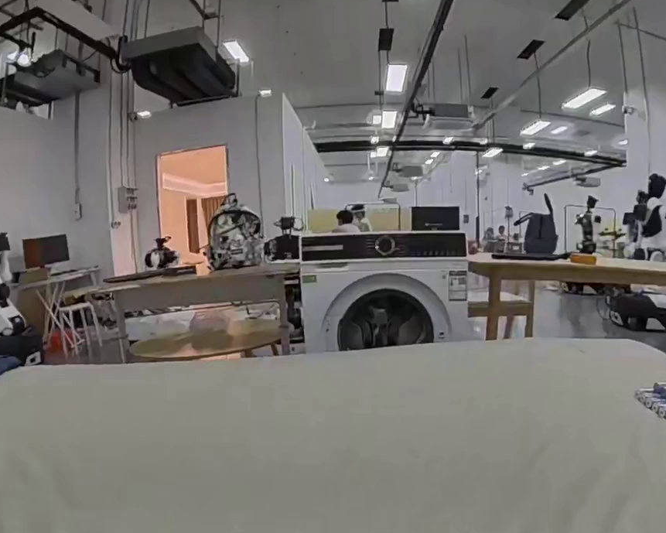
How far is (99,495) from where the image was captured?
1.404ft

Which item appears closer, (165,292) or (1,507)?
(1,507)

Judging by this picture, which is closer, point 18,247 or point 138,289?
point 138,289

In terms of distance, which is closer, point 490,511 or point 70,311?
point 490,511

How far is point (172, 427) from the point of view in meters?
0.628

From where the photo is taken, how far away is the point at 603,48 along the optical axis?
21.030ft

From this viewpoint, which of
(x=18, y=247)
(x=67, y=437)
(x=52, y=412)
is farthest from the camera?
(x=18, y=247)

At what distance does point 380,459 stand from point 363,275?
3.510 feet

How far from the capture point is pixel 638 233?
13.038ft

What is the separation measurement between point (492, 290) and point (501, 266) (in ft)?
0.341

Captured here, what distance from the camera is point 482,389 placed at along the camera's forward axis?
711mm

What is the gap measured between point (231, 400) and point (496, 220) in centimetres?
802.6

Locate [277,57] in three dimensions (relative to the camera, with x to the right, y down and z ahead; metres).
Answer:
(-1.197, -4.422, 8.741)

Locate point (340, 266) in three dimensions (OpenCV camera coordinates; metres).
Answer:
(0.026, -0.001, 1.545)

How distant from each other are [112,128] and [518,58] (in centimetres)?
785.1

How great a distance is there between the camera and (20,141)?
5.016 metres

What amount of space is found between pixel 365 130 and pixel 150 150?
4.262 m

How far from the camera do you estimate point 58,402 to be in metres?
0.767

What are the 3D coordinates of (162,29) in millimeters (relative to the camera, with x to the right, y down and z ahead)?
(-2909, -4208, 6734)

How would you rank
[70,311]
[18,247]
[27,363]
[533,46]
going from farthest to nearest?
1. [533,46]
2. [18,247]
3. [70,311]
4. [27,363]

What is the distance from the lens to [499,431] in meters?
0.541

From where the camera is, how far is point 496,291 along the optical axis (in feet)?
5.225

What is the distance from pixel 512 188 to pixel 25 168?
7.992 m
